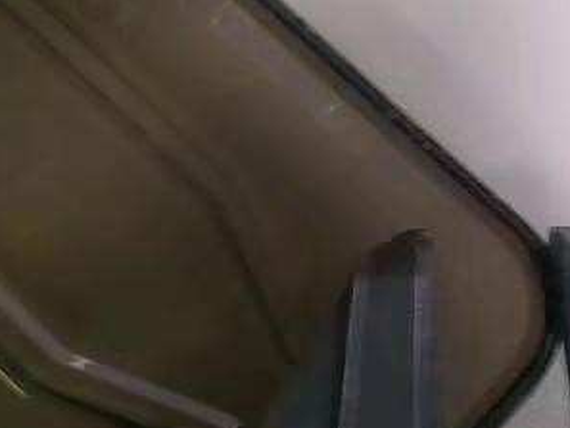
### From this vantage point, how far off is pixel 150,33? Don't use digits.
Four inches.

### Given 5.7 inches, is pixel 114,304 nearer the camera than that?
Yes.

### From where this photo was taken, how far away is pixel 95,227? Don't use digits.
Four inches.

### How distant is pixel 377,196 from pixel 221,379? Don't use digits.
One inch.

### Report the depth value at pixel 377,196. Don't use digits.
Four inches.

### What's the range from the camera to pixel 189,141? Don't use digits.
Four inches.

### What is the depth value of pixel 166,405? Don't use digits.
Four inches.

